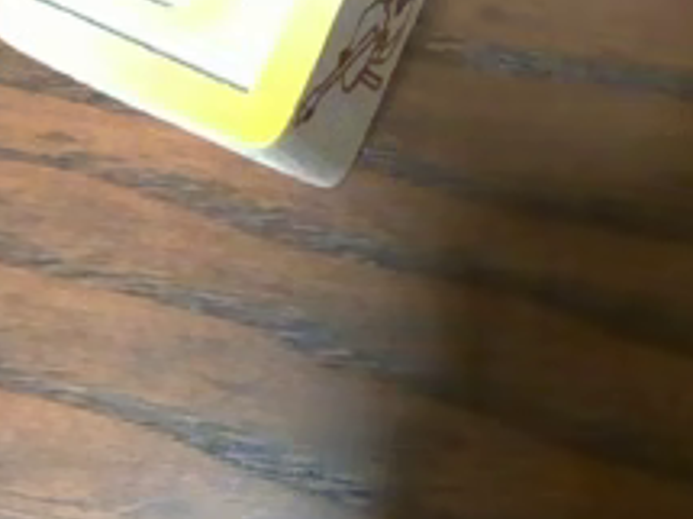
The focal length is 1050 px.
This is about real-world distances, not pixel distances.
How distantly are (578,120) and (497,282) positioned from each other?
20mm

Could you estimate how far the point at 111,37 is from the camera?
0.094m

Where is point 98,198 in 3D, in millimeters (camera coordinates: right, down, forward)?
(-29, -7, 126)

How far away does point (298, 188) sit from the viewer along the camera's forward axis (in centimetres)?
12.1

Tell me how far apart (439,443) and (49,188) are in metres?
0.055

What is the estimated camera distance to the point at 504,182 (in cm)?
11.7

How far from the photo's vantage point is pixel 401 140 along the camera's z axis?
0.392 feet

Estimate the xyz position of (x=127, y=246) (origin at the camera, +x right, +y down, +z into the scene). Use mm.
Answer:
(-26, -1, 125)

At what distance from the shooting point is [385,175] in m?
0.119

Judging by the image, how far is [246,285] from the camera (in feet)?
0.399

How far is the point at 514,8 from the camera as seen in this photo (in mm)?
118

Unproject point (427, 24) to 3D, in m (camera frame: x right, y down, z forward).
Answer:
(0.009, -0.026, 0.120)

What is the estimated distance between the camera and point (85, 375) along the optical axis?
0.409 ft

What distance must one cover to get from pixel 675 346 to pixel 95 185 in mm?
69

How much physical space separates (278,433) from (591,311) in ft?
0.125

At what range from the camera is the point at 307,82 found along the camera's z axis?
0.091 m
